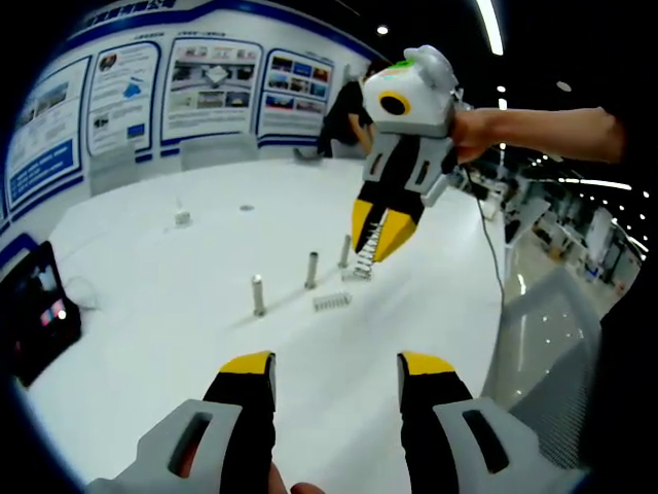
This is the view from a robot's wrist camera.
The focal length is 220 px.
I'm trying to tell which is farther from the camera, pixel (512, 233) or pixel (386, 73).
Options: pixel (386, 73) | pixel (512, 233)
pixel (512, 233)

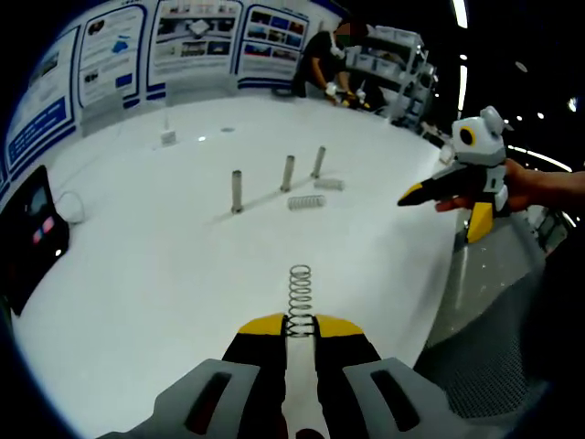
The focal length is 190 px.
I'm trying to tell which is farther from the camera, pixel (272, 201) or pixel (401, 352).
Options: pixel (272, 201) | pixel (401, 352)
pixel (272, 201)

